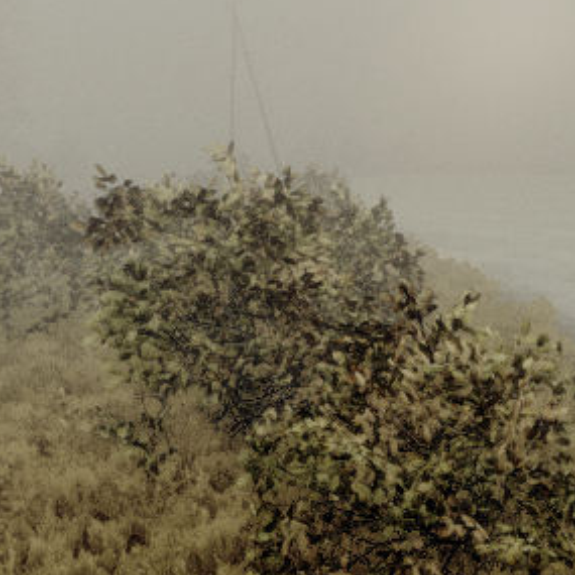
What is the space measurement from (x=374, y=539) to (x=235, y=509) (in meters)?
1.43

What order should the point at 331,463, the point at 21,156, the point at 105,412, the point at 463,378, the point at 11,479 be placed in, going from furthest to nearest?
the point at 21,156
the point at 105,412
the point at 11,479
the point at 331,463
the point at 463,378

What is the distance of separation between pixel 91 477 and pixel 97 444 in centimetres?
125

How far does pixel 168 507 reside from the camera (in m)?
6.77

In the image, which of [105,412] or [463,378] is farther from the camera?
[105,412]

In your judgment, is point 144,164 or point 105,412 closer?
point 105,412

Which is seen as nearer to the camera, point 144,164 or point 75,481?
point 75,481

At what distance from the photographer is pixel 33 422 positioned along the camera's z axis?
9766 mm

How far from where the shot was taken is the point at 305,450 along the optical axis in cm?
508

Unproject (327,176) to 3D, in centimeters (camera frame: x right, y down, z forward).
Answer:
(136, -377, 2105)

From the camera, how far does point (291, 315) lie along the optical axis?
22.0 feet

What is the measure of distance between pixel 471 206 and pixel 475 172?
84.4 feet

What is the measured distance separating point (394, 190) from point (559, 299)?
30857 millimetres

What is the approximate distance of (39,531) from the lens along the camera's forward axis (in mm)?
6926

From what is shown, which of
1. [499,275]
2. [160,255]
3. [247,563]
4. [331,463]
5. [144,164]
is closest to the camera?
[331,463]

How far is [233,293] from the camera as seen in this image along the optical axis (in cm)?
777

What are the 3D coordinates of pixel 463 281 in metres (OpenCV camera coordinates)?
(4.43, -0.24, 16.17)

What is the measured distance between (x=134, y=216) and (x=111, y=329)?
49.8 inches

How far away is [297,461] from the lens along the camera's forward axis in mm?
5167

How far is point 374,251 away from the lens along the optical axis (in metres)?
11.5
